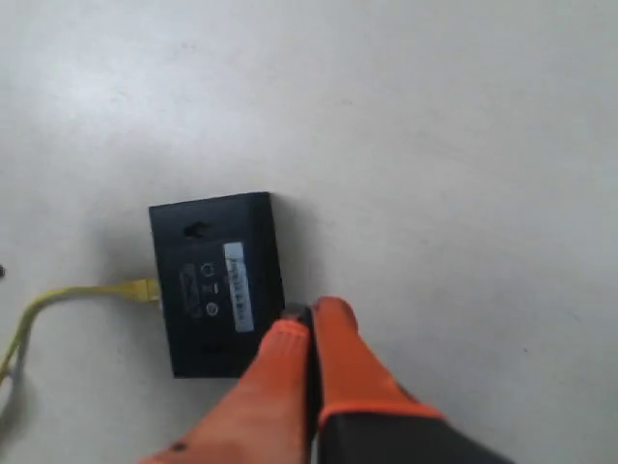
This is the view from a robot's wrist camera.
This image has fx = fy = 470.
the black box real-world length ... 8.2cm
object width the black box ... 5.8cm
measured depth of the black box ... 22.2cm
